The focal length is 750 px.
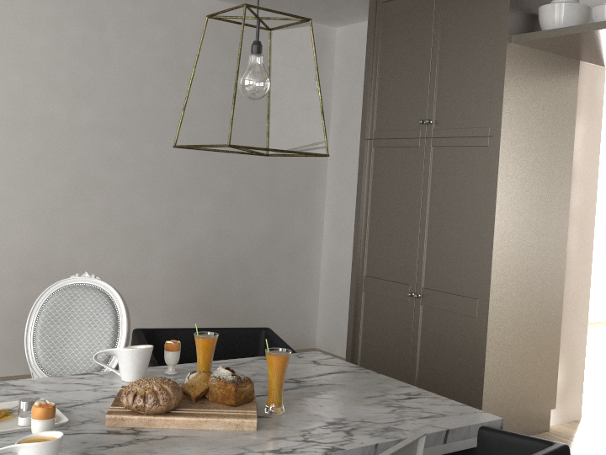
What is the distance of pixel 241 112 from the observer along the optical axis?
5056 mm

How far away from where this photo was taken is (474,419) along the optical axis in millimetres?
2047

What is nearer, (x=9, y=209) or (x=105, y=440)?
(x=105, y=440)

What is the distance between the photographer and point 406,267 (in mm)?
4065

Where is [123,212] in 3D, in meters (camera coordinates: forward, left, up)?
(4.63, 1.11, 0.09)

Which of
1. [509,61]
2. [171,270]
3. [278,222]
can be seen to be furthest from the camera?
[278,222]

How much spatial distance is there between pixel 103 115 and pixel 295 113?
8.97ft

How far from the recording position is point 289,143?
2.11m

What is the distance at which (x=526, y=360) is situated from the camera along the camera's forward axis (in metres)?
3.74

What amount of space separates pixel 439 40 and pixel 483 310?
1426 mm

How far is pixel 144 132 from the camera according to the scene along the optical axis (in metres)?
4.67

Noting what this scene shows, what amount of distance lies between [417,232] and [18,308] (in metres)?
2.30

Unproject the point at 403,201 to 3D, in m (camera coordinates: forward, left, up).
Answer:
(4.09, -0.55, 0.14)

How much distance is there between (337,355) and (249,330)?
7.78 feet

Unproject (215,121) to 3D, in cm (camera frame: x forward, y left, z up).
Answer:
(495, 58, 70)

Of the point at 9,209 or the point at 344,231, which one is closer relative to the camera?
the point at 9,209

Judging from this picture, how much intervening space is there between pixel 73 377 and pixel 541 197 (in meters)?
2.46

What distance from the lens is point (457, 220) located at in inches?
148

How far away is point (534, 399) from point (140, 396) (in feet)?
8.46

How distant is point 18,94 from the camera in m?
4.22

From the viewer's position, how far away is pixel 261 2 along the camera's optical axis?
4.84 meters

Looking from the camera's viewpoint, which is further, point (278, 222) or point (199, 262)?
point (278, 222)

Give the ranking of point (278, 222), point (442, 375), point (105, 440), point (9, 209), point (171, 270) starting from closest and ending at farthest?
point (105, 440), point (442, 375), point (9, 209), point (171, 270), point (278, 222)
